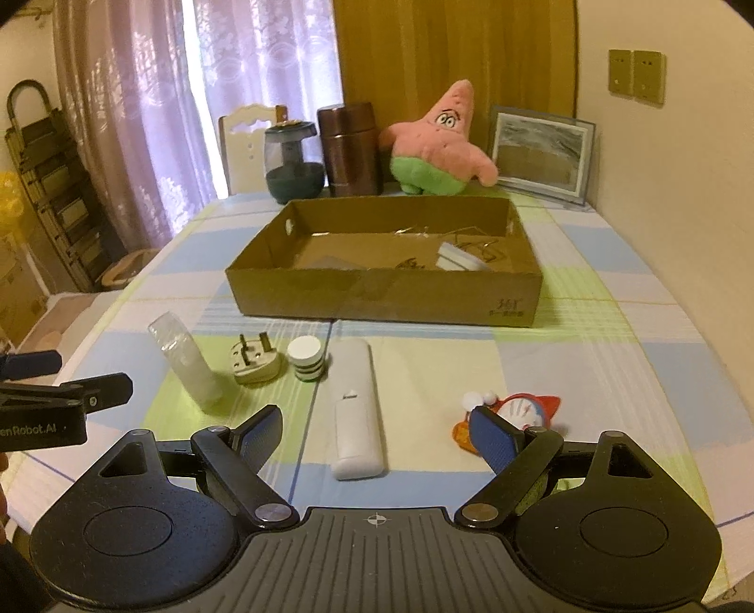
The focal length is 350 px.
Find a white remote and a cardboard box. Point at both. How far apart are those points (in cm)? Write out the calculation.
White remote: at (359, 458), depth ≈ 24.2 cm
Cardboard box: at (341, 237), depth ≈ 52.8 cm
Difference in the image plane ≈ 23.5 cm
Depth difference = 52.8 - 24.2 = 28.6 cm
Total distance = √(difference in the image plane² + depth difference²) = √(23.5² + 28.6²) = 37.0 cm
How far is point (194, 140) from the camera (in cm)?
137.3
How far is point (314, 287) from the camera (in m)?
0.35
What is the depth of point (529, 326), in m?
0.34
